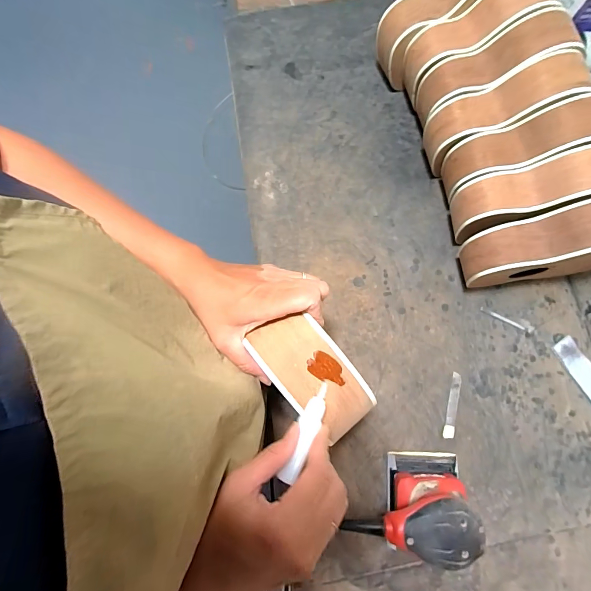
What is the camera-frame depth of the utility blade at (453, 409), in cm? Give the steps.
Edges: (458, 373), (447, 439)
Real span across the view ≈ 10.6 cm
Span in pixels = √((458 - 447)² + (439 - 373)²) = 67 px
Focal length ≈ 350 px
Distance = focal length × real span / span in pixels = 350 × 10.6 / 67 = 55.4 cm
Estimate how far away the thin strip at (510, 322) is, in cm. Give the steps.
Edges: (480, 310), (535, 331)
Real span across the view ≈ 9.8 cm
Span in pixels = √((535 - 480)² + (331 - 310)²) = 59 px
Distance = focal length × real span / span in pixels = 350 × 9.8 / 59 = 58.1 cm
